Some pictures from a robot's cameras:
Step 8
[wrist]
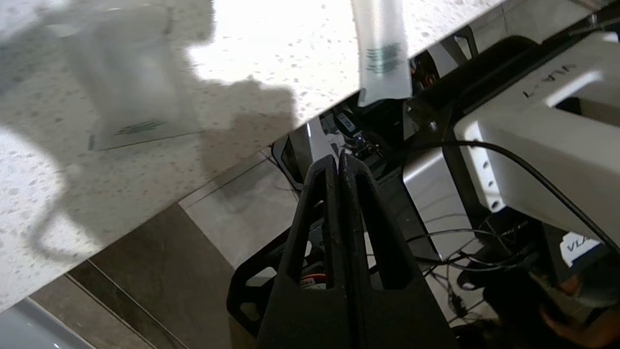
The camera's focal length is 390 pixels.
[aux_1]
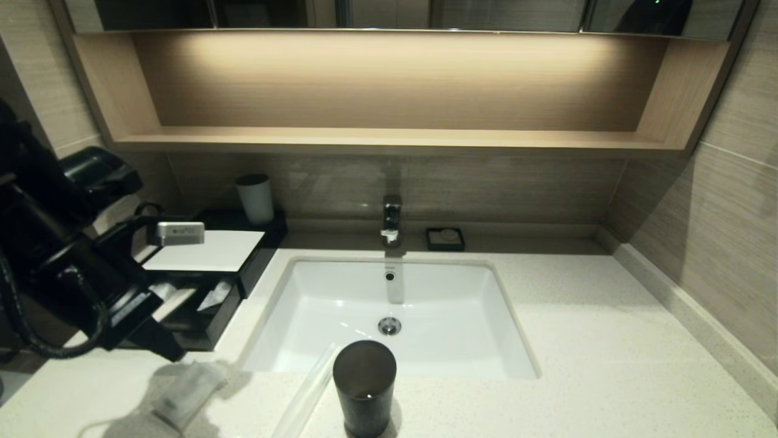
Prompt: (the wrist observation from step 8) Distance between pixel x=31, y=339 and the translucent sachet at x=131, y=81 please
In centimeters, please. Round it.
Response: 51

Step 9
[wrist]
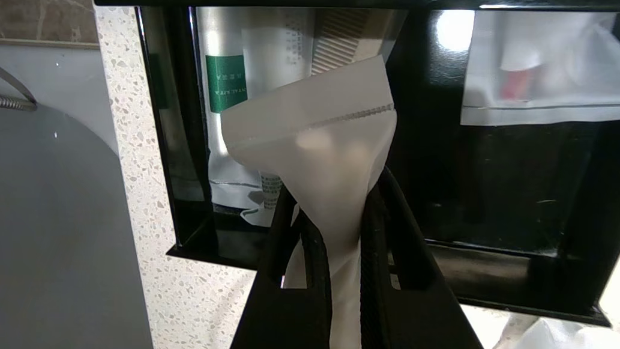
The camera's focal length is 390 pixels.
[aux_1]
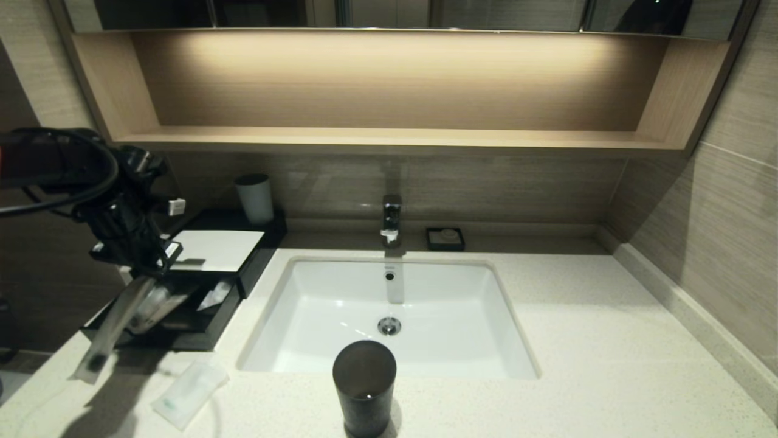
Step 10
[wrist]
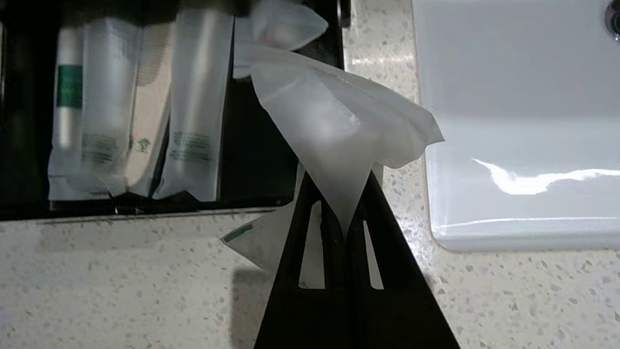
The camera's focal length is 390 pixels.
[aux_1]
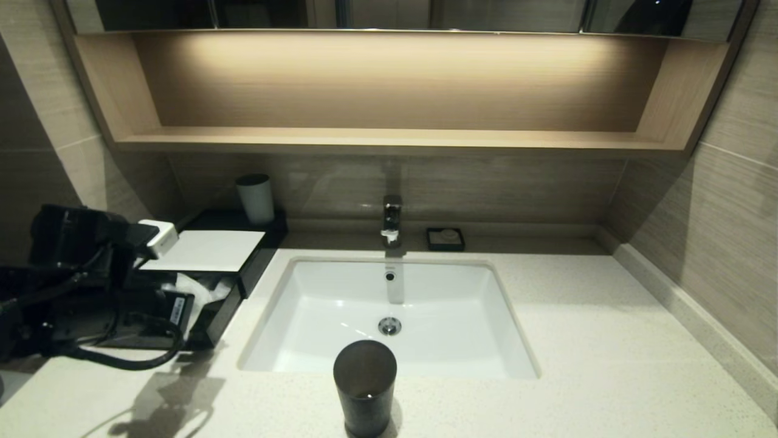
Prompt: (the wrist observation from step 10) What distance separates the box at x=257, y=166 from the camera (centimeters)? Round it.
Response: 24

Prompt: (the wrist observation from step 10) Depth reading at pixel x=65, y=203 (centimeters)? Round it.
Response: 25

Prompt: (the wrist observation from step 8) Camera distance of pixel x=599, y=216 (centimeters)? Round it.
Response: 32

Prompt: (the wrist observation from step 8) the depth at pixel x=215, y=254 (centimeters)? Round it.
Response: 122

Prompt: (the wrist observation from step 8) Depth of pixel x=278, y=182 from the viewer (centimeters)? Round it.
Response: 126

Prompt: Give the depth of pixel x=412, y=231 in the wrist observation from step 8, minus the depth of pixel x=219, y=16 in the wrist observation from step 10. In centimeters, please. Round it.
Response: 19

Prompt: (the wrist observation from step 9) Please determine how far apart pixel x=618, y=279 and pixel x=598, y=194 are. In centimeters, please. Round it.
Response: 7

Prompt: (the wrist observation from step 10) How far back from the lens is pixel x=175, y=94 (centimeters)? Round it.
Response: 25

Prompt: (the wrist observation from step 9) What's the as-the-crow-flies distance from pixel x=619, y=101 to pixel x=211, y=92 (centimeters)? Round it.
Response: 17

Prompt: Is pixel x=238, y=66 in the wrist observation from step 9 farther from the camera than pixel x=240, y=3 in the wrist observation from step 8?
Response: No

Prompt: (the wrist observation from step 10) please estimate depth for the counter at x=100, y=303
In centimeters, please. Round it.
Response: 25

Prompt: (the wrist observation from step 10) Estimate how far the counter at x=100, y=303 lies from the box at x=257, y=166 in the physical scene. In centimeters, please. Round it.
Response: 14

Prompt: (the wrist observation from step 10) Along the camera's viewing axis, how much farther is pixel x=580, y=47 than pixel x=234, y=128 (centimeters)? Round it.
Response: 9

